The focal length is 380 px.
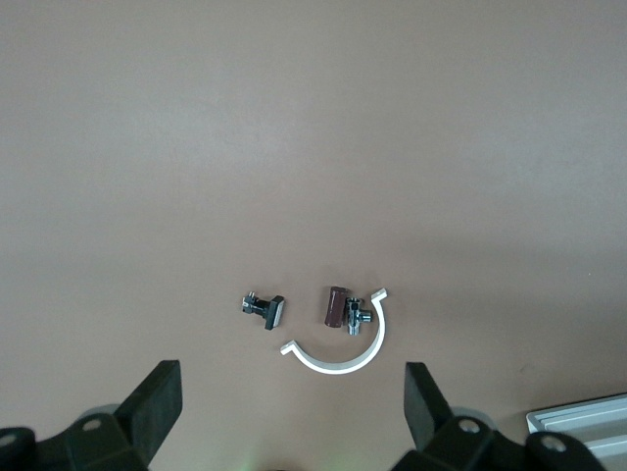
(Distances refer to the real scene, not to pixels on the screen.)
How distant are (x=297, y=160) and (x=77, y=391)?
569mm

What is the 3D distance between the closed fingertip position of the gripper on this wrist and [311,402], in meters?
0.541

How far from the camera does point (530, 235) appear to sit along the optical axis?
59.4 centimetres

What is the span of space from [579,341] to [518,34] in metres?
0.490

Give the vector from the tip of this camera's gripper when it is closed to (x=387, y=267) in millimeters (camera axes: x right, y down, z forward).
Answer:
(125, -18, 450)

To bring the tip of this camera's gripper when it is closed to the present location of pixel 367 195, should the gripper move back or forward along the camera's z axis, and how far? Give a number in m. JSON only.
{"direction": "forward", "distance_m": 0.434}

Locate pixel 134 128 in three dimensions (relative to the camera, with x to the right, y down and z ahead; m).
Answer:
(-0.290, -0.178, 0.602)

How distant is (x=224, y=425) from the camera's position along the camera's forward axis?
2.206ft

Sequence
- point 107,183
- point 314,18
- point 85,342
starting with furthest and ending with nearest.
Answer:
1. point 85,342
2. point 107,183
3. point 314,18

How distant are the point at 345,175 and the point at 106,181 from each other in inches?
15.35

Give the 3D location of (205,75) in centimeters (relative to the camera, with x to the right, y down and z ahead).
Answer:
(-17.2, -25.4, 58.4)

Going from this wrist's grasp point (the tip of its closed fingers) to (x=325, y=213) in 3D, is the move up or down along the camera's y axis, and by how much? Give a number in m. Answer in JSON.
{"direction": "up", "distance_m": 0.104}

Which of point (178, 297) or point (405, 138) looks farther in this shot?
point (178, 297)

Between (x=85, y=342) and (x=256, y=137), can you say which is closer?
(x=256, y=137)

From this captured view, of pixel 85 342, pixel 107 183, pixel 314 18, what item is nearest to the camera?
pixel 314 18

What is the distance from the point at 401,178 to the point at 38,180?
1.944 ft

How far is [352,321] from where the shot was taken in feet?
2.008

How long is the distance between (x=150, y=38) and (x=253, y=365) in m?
0.551

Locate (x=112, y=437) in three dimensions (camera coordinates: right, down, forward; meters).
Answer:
(-0.054, 0.052, 0.099)

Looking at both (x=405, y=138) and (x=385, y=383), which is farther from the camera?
(x=385, y=383)

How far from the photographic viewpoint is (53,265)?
0.644 meters

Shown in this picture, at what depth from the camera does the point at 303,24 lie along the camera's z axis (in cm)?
56.5

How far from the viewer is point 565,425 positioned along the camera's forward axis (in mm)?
612

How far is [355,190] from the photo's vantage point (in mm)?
599

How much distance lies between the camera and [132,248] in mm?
633

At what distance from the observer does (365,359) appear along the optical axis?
615mm

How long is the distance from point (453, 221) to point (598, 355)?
33.2 centimetres
